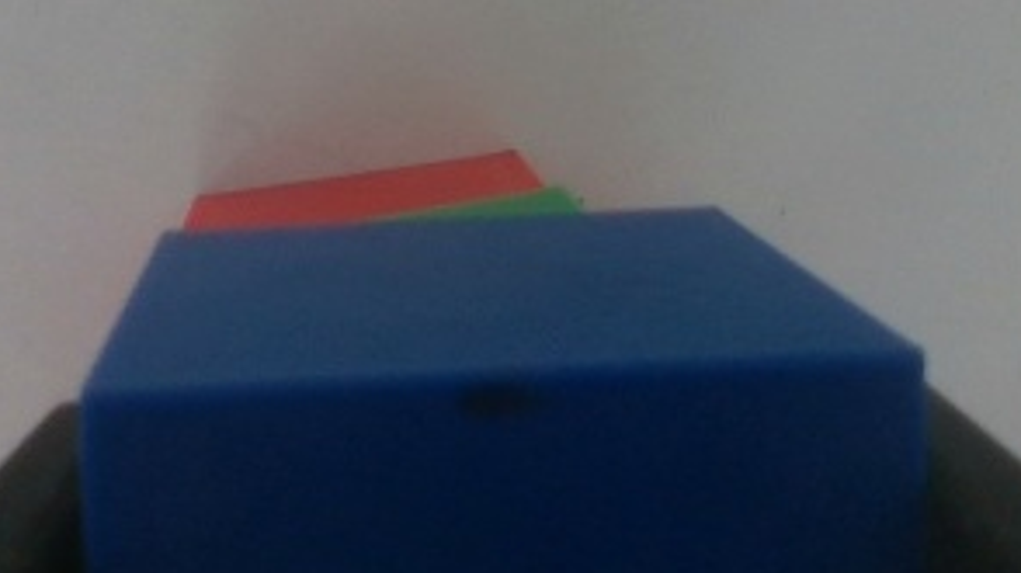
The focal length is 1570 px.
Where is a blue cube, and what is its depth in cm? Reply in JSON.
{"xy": [505, 460], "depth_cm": 10.9}
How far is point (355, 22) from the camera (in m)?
0.242
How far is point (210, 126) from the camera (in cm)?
23.9
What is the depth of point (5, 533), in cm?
9.7
